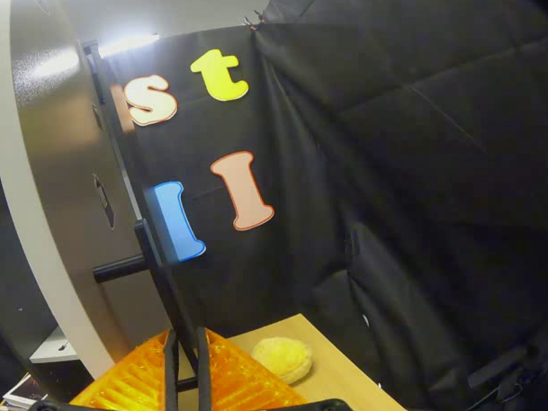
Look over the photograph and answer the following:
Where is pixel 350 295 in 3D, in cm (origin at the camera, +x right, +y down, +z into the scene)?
(32.3, 39.0, 107.2)

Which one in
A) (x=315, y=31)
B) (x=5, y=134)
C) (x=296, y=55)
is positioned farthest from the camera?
(x=296, y=55)

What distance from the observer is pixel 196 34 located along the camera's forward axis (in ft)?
3.215

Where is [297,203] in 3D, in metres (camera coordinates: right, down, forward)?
(0.091, -0.008, 1.096)

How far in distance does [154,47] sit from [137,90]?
0.253 meters

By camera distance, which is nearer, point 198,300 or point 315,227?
point 198,300

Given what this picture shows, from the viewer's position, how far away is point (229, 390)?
79 millimetres

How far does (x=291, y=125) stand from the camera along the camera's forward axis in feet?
3.533

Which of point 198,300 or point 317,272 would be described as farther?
point 317,272

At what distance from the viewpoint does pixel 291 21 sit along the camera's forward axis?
0.785 meters

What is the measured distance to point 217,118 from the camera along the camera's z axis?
99.3 centimetres

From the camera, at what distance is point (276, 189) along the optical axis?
108.4 centimetres

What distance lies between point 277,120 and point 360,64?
504 millimetres

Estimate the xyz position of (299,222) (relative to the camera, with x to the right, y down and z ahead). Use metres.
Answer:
(0.099, 0.073, 1.100)

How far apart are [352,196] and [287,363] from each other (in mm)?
654

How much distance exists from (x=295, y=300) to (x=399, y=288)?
0.439 metres

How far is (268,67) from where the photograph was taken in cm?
107.2

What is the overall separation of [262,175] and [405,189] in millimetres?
530

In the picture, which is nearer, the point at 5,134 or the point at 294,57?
the point at 5,134

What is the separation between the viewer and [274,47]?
3.190ft

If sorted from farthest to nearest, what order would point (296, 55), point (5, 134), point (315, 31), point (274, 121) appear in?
point (274, 121) > point (296, 55) > point (315, 31) > point (5, 134)

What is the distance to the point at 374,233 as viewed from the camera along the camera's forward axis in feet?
3.254

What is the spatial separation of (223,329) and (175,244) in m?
0.421
